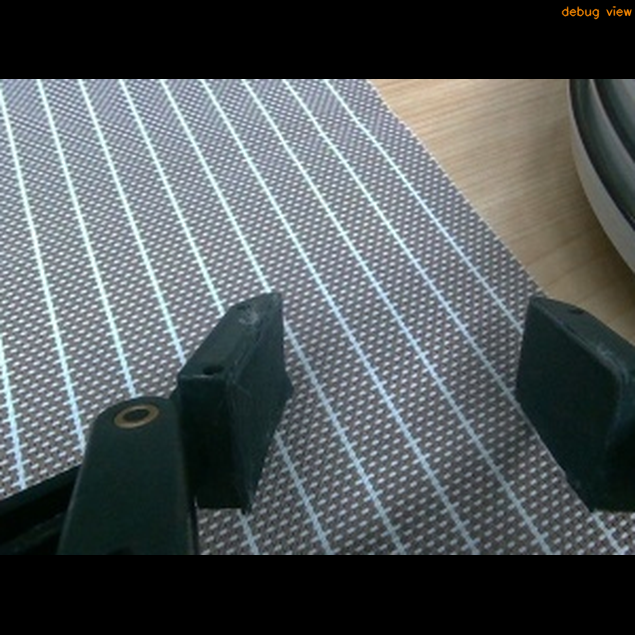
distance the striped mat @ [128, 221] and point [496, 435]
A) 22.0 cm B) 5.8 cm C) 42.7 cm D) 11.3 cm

D

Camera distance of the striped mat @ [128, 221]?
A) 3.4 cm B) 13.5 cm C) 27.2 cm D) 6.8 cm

B

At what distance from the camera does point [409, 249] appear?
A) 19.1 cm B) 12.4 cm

B

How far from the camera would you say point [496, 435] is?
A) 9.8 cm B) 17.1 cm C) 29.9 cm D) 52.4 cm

A

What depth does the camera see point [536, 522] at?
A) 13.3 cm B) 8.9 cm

B

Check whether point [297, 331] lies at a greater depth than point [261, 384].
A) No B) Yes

B

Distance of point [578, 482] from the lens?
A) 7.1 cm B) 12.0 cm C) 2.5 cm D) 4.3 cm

A

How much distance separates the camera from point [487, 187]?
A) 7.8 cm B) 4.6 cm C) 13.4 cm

C

